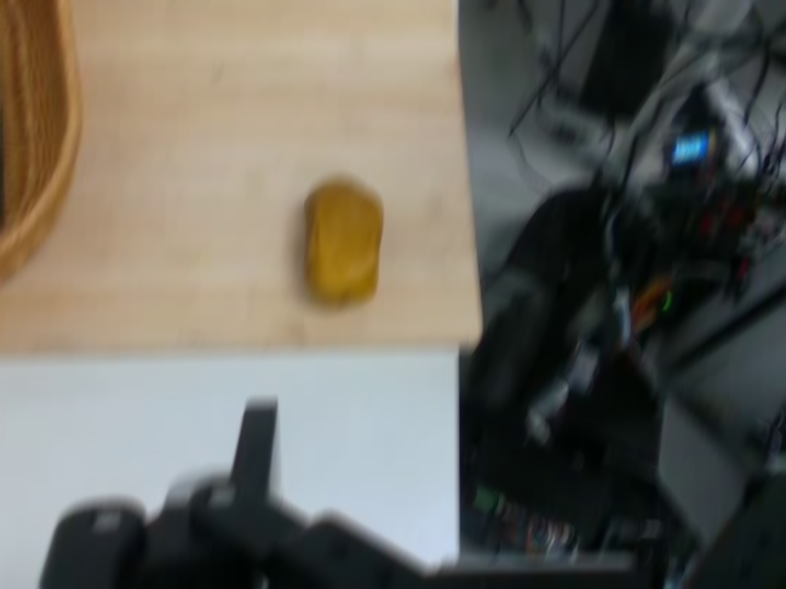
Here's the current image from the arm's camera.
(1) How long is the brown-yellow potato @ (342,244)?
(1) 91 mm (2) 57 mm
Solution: 1
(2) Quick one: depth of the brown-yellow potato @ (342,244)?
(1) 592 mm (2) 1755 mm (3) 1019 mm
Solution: 1
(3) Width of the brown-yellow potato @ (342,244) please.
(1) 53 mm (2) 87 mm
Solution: 1
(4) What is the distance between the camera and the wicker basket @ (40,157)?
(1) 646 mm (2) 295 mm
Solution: 1
